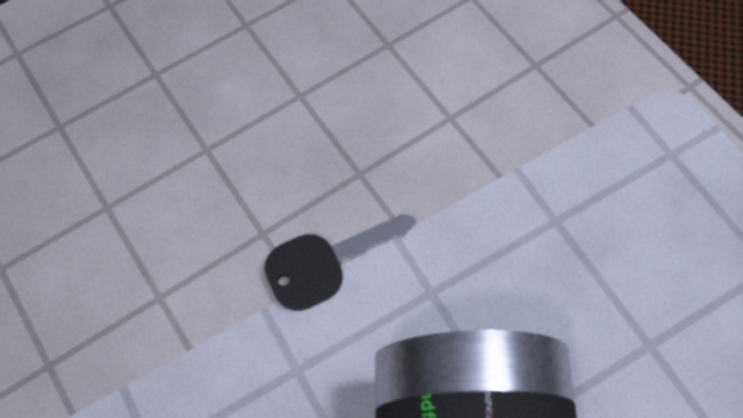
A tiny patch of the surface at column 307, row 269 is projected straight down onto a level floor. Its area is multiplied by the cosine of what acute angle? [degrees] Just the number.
0
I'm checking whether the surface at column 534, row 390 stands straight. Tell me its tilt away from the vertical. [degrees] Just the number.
61
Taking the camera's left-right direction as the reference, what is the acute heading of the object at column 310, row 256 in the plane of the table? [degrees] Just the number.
26
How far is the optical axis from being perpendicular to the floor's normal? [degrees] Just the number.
66
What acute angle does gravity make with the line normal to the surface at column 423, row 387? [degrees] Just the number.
33
